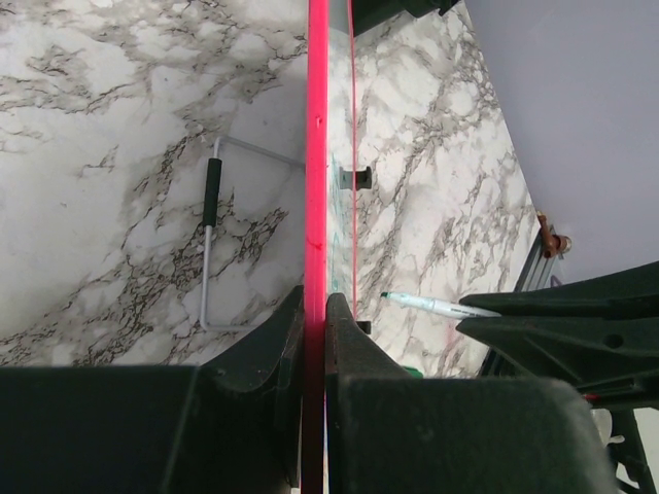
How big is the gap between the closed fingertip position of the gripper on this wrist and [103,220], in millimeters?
183

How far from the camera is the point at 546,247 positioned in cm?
83.7

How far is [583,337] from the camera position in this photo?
0.214m

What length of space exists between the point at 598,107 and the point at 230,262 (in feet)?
2.307

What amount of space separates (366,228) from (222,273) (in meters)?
0.182

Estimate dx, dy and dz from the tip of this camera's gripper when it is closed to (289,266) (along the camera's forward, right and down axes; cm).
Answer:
(21.2, -3.2, -0.6)

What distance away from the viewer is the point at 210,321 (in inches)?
4.67

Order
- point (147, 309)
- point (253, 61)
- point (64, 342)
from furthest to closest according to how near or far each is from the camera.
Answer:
point (253, 61), point (147, 309), point (64, 342)

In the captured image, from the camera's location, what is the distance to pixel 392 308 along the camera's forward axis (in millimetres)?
465

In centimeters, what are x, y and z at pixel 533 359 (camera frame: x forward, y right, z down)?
(24.4, 12.3, 6.6)

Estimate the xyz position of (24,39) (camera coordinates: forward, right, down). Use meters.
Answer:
(0.238, -0.183, -0.126)

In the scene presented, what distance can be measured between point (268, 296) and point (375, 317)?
14.5 cm

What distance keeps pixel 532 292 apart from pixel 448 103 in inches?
17.42

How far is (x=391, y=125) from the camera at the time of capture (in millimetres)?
494

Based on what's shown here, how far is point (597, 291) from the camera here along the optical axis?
0.730 feet

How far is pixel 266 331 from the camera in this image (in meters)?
0.099

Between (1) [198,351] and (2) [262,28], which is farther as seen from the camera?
(2) [262,28]

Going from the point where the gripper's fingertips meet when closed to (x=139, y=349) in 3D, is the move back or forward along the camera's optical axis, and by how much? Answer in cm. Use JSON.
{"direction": "back", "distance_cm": 6.0}

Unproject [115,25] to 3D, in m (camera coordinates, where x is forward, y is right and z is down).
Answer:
(0.274, -0.149, -0.156)

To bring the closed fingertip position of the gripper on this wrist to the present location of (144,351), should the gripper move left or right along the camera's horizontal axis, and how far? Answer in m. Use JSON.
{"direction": "left", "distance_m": 0.035}

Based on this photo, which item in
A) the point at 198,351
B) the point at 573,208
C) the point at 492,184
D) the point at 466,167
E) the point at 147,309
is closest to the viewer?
the point at 198,351

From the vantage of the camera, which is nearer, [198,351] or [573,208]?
[198,351]

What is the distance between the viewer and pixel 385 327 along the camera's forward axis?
17.83 inches

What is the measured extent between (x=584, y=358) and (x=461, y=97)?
20.19 inches

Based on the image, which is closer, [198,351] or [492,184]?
[198,351]

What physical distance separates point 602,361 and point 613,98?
636 millimetres

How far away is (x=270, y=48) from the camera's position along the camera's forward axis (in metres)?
0.367
